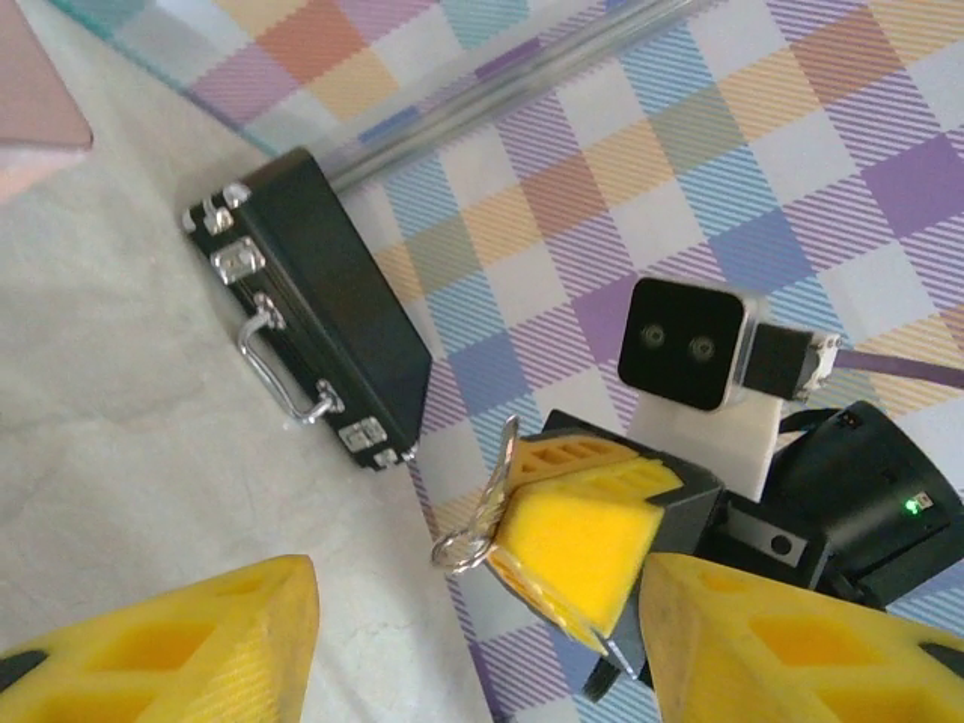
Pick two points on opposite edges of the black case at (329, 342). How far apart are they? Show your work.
Actual span ≈ 28.9 cm
Edges: (234, 182), (400, 461)
Span in pixels = √((400 - 234)² + (461 - 182)²) = 325 px
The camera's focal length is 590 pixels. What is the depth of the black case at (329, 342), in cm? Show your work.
Distance = focal length · actual span / span in pixels = 590 · 28.9 / 325 = 52.5 cm
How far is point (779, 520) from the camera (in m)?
0.19
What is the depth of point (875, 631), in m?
0.07
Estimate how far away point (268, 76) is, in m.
0.63
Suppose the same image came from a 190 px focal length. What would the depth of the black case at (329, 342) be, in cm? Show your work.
Distance = focal length · actual span / span in pixels = 190 · 28.9 / 325 = 16.9 cm
